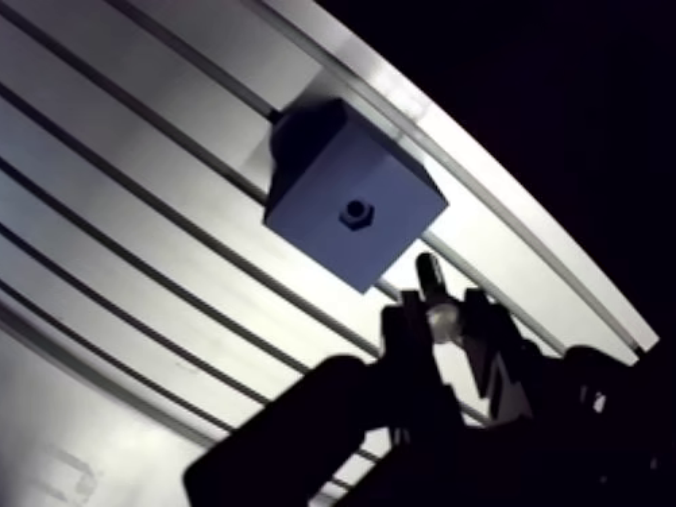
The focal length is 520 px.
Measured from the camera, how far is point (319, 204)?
0.914ft

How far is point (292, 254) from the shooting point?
370mm

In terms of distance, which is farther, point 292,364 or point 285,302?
point 292,364

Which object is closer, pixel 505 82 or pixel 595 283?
pixel 595 283

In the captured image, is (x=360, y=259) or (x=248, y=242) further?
(x=248, y=242)

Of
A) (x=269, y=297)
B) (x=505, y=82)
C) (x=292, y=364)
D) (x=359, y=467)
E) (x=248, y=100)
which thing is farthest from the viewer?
(x=505, y=82)

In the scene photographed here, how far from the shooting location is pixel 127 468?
0.455 meters

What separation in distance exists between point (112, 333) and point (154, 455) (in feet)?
0.451

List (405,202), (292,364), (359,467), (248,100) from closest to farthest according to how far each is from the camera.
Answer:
(405,202), (248,100), (292,364), (359,467)

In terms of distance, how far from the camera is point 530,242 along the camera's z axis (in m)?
0.383

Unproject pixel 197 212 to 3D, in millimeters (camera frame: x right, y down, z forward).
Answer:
(-98, -29, 352)

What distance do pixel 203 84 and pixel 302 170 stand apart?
10.2 centimetres

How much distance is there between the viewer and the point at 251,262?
0.372 metres

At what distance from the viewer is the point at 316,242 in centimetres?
28.8

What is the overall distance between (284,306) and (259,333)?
3.2 cm

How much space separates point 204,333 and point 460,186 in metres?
0.226

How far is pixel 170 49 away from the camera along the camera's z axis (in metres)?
0.301

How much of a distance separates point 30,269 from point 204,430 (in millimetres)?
213

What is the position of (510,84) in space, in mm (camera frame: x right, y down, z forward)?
(364, -360, 1015)

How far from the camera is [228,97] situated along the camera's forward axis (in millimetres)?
318

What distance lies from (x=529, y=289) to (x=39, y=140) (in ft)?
1.275

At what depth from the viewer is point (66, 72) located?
301mm

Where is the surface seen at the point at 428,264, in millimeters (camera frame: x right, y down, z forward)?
(35, 4, 199)
